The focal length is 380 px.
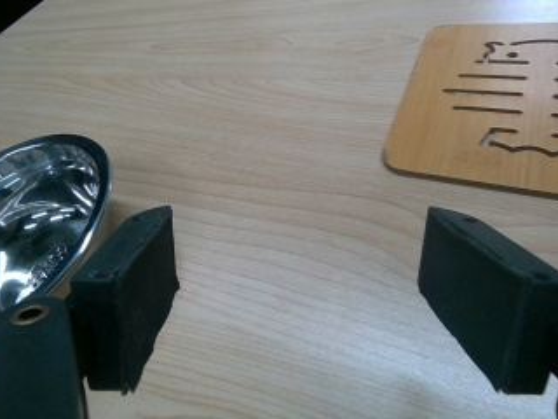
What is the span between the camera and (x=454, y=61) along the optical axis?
247mm

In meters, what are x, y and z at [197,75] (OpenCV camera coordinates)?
(-0.069, -0.113, 0.319)

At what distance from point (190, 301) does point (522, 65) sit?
23.5 centimetres

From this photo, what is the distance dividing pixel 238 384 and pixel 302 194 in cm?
10.3

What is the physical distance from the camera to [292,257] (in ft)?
0.627

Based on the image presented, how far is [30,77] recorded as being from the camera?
0.408m

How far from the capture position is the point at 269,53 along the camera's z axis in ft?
1.026

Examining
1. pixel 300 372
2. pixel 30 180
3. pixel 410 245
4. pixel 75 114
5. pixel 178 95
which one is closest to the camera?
pixel 300 372

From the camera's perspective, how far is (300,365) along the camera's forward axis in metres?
0.158

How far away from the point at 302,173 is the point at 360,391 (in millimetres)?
120

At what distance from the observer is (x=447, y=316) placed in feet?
0.302

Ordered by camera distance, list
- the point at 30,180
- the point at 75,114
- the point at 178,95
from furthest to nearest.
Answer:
1. the point at 75,114
2. the point at 178,95
3. the point at 30,180

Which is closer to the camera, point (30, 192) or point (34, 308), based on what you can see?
point (34, 308)

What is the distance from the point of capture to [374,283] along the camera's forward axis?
0.173 m

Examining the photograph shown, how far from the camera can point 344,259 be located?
18.4 centimetres

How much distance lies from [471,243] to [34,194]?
250 mm

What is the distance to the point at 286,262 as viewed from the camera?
19.0cm

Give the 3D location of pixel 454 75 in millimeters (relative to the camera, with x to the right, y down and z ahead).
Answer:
(109, -83, 238)

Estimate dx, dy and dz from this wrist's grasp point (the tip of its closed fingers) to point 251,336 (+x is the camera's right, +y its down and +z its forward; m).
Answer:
(-0.017, 0.051, 0.058)

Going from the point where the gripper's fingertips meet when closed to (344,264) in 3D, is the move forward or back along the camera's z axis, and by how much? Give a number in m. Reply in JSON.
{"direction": "forward", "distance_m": 0.069}

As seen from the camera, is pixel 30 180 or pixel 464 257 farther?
pixel 30 180

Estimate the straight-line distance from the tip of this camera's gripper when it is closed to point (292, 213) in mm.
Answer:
95

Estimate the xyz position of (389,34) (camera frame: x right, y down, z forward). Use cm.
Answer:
(8.3, -13.2, 28.8)

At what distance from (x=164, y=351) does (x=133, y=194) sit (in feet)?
0.371

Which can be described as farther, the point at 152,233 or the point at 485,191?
the point at 485,191

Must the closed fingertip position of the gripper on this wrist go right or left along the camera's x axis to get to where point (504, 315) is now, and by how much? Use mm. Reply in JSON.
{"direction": "right", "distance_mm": 38}

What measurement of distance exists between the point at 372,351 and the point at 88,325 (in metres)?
0.120
